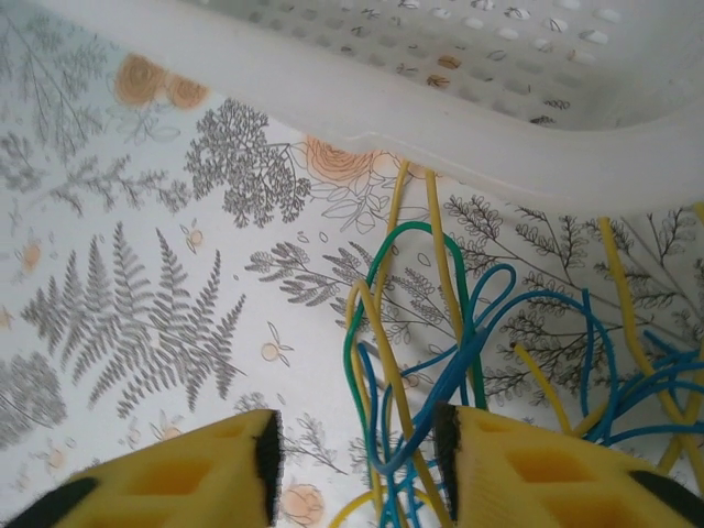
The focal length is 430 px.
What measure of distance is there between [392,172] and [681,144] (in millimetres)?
134

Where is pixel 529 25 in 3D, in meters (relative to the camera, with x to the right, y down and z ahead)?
(0.072, -0.098, 0.175)

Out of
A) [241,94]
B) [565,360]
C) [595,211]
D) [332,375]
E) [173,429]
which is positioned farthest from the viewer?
[173,429]

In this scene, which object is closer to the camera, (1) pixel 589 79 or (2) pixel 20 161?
(1) pixel 589 79

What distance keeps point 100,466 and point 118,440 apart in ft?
0.591

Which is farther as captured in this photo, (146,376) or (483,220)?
(146,376)

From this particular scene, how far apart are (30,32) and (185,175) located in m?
0.195

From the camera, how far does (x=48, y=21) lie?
29.7 cm

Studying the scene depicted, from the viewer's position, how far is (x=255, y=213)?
0.693 ft

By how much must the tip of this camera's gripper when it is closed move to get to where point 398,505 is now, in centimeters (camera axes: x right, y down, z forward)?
(1.5, 5.7, 7.0)

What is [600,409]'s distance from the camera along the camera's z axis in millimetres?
149

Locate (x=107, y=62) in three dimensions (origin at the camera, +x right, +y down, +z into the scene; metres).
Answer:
(-0.157, -0.128, 0.269)

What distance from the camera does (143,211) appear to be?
0.237 m

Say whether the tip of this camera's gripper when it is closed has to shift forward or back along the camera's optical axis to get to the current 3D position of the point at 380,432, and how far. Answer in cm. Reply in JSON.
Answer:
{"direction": "forward", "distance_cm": 7.9}

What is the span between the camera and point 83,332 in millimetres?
238

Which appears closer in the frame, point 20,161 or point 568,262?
point 568,262

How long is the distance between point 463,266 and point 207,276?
12.5 cm

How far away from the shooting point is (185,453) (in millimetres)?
71

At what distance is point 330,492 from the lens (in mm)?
176

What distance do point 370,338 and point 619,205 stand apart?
12.8 cm

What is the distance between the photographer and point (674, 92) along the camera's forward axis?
0.502 feet

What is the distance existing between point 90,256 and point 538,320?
0.239 meters

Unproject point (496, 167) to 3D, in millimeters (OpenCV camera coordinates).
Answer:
(23, -16, 71)

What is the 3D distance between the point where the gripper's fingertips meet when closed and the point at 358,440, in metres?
0.091

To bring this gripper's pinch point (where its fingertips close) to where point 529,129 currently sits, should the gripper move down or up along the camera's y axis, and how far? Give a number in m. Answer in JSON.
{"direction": "up", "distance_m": 0.058}

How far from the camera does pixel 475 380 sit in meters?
0.160

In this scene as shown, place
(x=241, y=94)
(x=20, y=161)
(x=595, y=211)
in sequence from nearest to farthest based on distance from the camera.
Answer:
(x=595, y=211)
(x=241, y=94)
(x=20, y=161)
